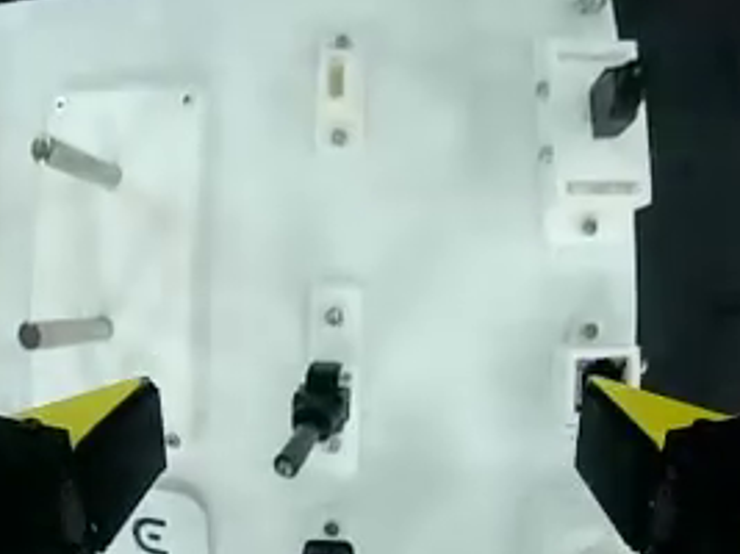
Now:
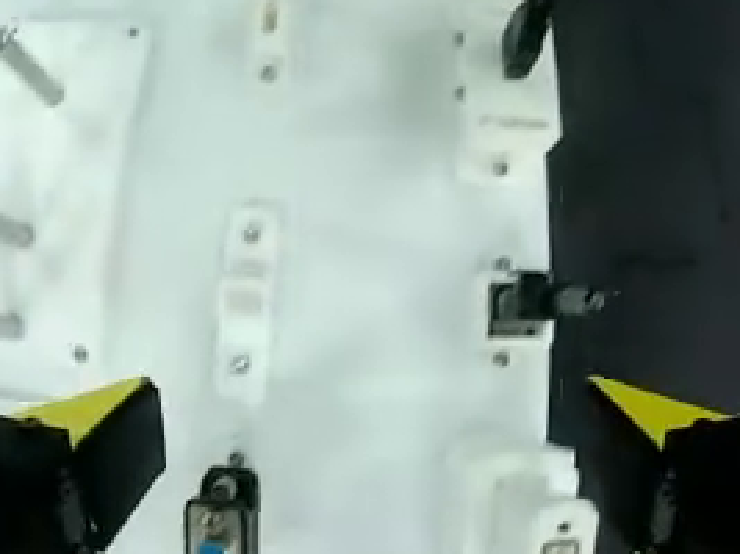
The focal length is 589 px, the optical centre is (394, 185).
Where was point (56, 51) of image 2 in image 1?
[107, 131]
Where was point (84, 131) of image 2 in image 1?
[150, 213]
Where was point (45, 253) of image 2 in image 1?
[126, 343]
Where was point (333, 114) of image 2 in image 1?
[410, 179]
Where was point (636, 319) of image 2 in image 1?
[719, 369]
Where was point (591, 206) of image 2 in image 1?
[679, 254]
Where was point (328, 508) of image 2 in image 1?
out of view
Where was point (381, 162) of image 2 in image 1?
[462, 228]
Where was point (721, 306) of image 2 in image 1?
out of view
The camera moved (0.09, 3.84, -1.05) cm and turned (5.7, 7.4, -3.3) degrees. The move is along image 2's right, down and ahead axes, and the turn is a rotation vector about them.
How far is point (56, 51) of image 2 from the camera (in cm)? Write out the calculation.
Same point in image 1: (107, 131)
Lens distortion: too large to triangulate
Depth ≈ 18.0 cm
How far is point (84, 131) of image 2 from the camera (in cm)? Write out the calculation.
Same point in image 1: (150, 213)
Lens distortion: too large to triangulate
Depth ≈ 17.4 cm
